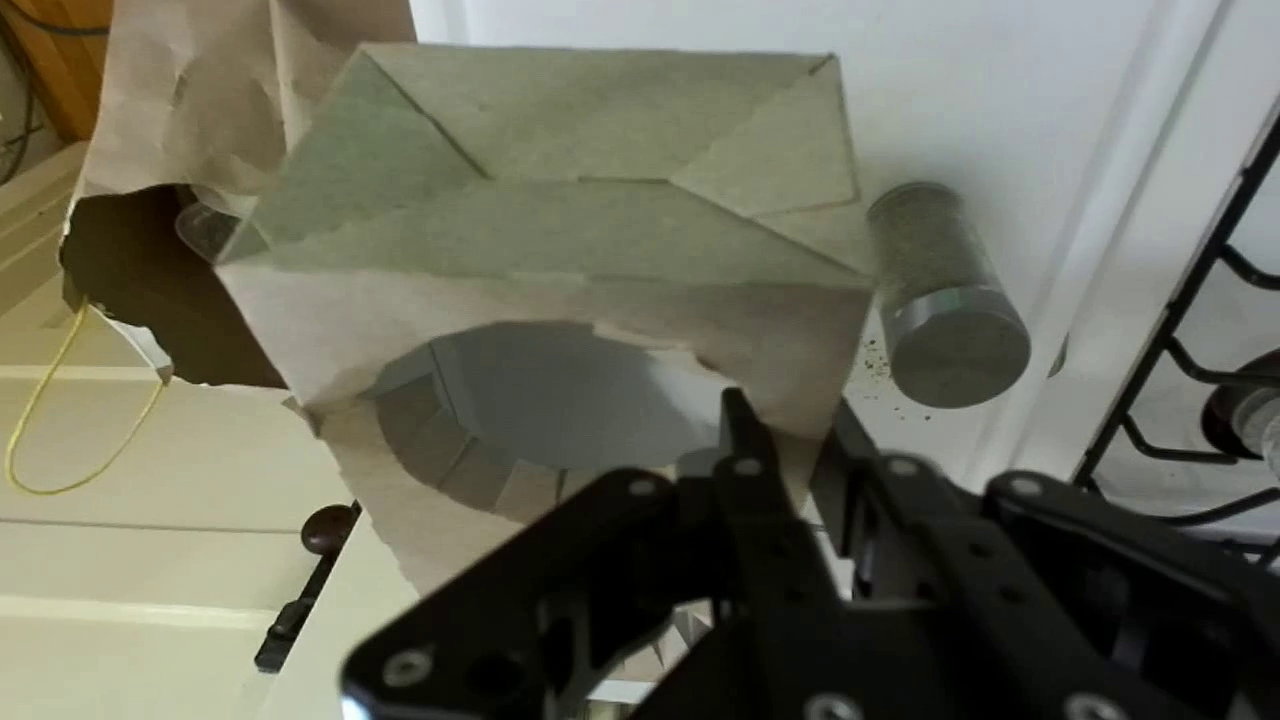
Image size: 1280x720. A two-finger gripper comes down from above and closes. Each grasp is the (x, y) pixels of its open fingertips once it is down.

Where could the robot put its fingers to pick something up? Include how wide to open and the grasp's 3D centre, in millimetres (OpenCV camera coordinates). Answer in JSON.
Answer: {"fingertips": [[1113, 450], [1153, 403]], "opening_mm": 40, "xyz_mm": [281, 37, 423]}

